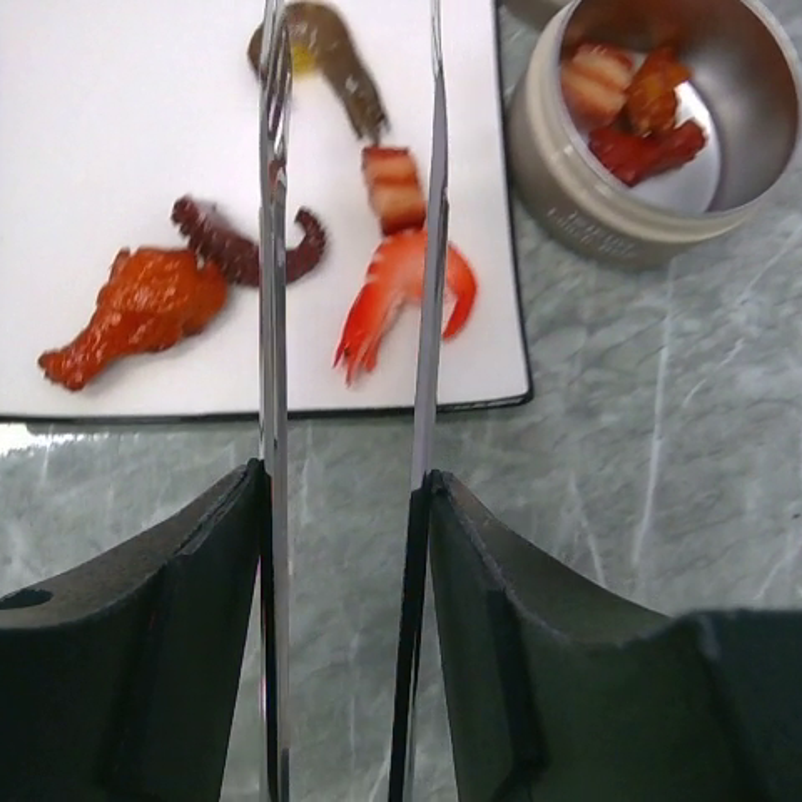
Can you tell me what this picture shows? A gripper with two long metal prongs hovers over a white tray of food pieces, with a round metal container holding more food beside it on a grey marbled surface.
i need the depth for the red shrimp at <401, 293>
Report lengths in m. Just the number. 0.266
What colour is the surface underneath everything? Grey-green with pale veins
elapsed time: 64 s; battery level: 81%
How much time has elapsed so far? 64 seconds
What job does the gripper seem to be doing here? It seems to be moving food pieces between the tray and the round container.
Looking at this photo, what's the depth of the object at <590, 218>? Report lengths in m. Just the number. 0.266
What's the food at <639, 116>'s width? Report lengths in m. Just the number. 0.021
